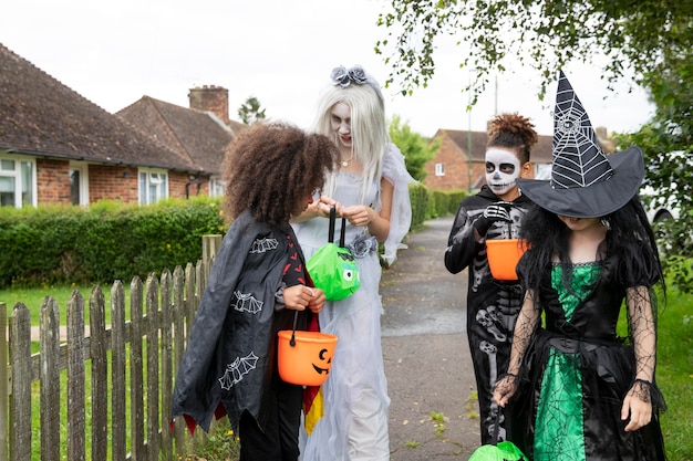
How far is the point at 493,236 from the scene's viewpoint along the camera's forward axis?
3.17 m

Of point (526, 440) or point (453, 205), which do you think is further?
point (453, 205)

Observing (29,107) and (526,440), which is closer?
(526,440)

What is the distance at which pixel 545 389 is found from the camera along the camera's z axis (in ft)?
8.34

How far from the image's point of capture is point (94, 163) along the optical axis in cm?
1889

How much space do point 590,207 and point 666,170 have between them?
323 cm

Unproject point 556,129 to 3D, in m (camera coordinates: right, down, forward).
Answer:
(0.80, -0.38, 2.61)

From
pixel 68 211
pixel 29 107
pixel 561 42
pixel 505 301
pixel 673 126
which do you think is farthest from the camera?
pixel 29 107

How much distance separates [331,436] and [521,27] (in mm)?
6087

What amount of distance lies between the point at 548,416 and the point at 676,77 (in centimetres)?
546

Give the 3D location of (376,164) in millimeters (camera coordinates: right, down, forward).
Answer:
(154, -336, 3449)

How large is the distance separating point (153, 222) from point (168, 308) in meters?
9.02

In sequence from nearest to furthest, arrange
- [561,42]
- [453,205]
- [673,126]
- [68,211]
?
1. [673,126]
2. [561,42]
3. [68,211]
4. [453,205]

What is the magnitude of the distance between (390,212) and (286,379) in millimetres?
1250

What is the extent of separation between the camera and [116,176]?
20.2 m

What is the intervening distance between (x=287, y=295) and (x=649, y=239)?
1.37 metres

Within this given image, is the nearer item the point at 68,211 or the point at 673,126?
the point at 673,126

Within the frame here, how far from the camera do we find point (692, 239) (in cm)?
531

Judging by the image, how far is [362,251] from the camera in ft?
11.2

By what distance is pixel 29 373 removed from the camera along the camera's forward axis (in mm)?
2572

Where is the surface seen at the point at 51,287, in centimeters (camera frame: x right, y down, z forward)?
(-547, 107, 1264)

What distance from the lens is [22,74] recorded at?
18812 millimetres

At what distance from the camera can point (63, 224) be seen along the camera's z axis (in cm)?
1271
